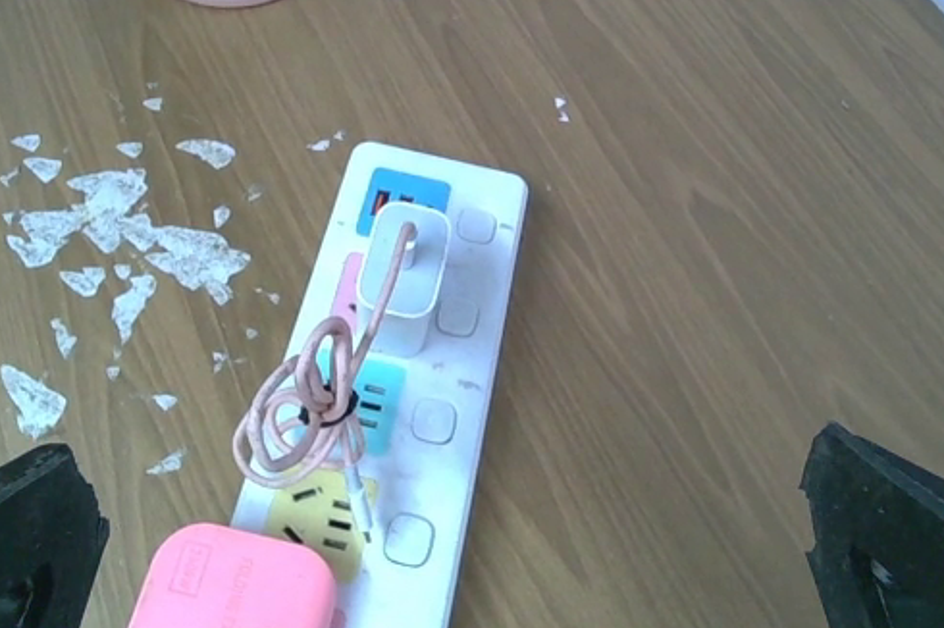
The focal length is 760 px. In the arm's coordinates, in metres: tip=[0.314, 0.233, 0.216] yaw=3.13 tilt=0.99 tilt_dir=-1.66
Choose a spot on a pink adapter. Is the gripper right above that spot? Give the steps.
Pink adapter: pixel (234, 605)
Spot straight below the gripper: (389, 592)
Gap right in the image ≈ -0.046 m
Gap up in the image ≈ -0.006 m
Image right, in the arm's axes = (cos(yaw), sin(yaw)) = (cos(3.13), sin(3.13)) = (-1.000, 0.012)
Image up, in the arm's axes = (-sin(yaw), cos(yaw)) = (-0.012, -1.000)
Move = gap right × image right + gap up × image up = -0.046 × (-1.000, 0.012) + (-0.006) × (-0.012, -1.000) = (0.046, 0.005) m
Target = tip + move = (0.314, 0.233) + (0.046, 0.005) = (0.360, 0.238) m
Length of the move = √(0.046² + 0.005²) = 0.046 m
Lined up (within 0.02 m)? 0.046 ≥ 0.02, so no
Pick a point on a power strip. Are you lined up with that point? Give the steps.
Power strip: pixel (426, 403)
Spot straight below the gripper: (389, 592)
Gap right in the image ≈ 0.012 m
Gap up in the image ≈ 0.063 m
Image right, in the arm's axes = (cos(yaw), sin(yaw)) = (cos(3.13), sin(3.13)) = (-1.000, 0.012)
Image up, in the arm's axes = (-sin(yaw), cos(yaw)) = (-0.012, -1.000)
Move = gap right × image right + gap up × image up = 0.012 × (-1.000, 0.012) + 0.063 × (-0.012, -1.000) = (-0.013, -0.063) m
Target = tip + move = (0.314, 0.233) + (-0.013, -0.063) = (0.301, 0.170) m
Length of the move = √((-0.013)² + (-0.063)²) = 0.064 m
Lined up (within 0.02 m)? 0.064 ≥ 0.02, so no
